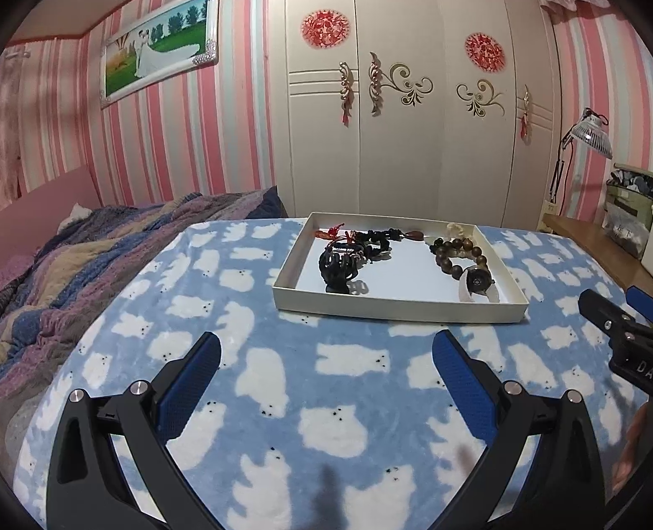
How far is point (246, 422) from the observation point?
189 mm

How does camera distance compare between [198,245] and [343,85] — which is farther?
[343,85]

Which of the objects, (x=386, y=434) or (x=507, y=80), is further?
(x=507, y=80)

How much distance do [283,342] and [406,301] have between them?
0.468 ft

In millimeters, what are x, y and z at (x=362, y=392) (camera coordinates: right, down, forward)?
(33, 118, 218)

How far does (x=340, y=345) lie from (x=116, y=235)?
1.397 m

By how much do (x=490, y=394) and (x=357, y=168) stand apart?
117.6cm

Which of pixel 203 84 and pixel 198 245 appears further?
pixel 203 84

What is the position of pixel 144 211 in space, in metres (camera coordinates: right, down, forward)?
(-1.243, -0.365, 1.426)

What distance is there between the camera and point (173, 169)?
173.8 centimetres

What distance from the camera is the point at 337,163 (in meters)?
1.123

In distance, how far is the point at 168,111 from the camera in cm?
147.8

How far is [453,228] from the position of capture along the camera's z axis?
1.422ft

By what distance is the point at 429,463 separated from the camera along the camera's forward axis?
150 mm

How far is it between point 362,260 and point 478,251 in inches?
7.96

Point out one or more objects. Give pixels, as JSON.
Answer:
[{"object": "rumpled purple striped quilt", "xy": [87, 255]}]

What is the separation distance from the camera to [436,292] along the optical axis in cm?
33.6

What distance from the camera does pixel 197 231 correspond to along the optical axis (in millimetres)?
514
